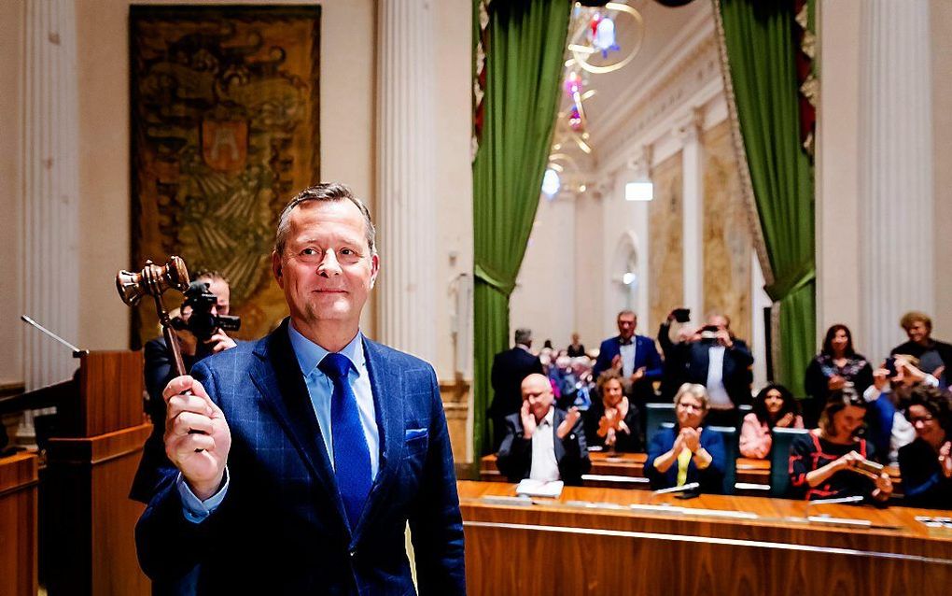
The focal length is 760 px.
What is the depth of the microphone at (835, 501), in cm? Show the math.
Edge pixels: (808, 501), (864, 499)
Physical size across the line of sight ≈ 27.2 cm
Apparent size = √((864 - 808)² + (501 - 499)²) = 56 px
Distance from the camera = focal length · physical size / apparent size = 760 · 27.2 / 56 = 369.1 cm
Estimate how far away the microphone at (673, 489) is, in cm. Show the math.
Edge pixels: (655, 494), (699, 485)
Physical size across the line of sight ≈ 22.6 cm
Apparent size = √((699 - 655)² + (494 - 485)²) = 45 px
Distance from the camera = focal length · physical size / apparent size = 760 · 22.6 / 45 = 381.7 cm
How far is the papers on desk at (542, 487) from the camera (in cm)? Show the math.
Edge pixels: (516, 487), (562, 489)
Physical size across the line of sight ≈ 24.0 cm
Apparent size = √((562 - 516)² + (489 - 487)²) = 46 px
Distance from the camera = focal length · physical size / apparent size = 760 · 24.0 / 46 = 396.5 cm
